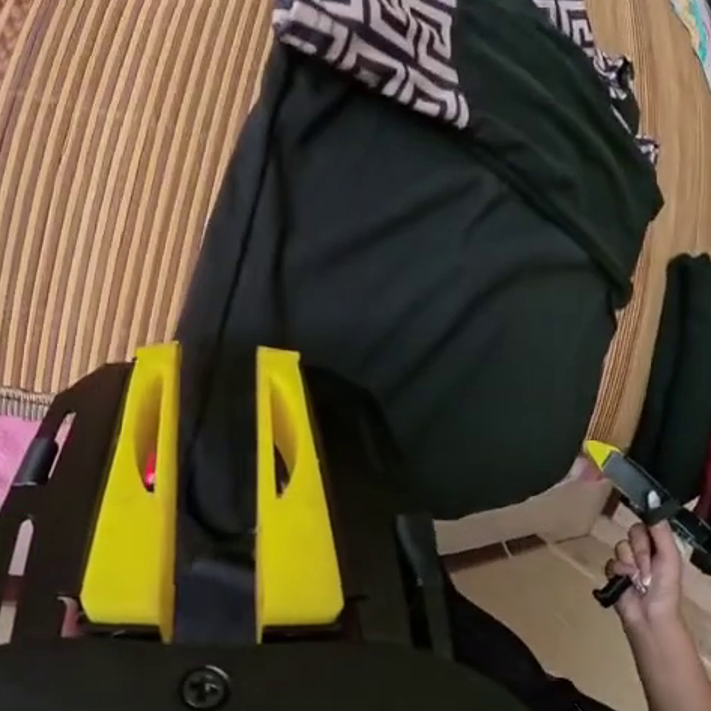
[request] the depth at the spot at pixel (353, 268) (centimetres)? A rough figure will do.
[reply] 23 centimetres
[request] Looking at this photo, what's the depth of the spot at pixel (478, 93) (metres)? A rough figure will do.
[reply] 0.25 metres
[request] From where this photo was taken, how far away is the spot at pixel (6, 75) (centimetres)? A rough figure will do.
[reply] 12 centimetres
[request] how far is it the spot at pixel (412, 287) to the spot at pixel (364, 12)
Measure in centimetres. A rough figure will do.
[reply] 15 centimetres
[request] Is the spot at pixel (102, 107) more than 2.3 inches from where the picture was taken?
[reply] yes
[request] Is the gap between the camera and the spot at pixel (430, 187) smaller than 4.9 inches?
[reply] no
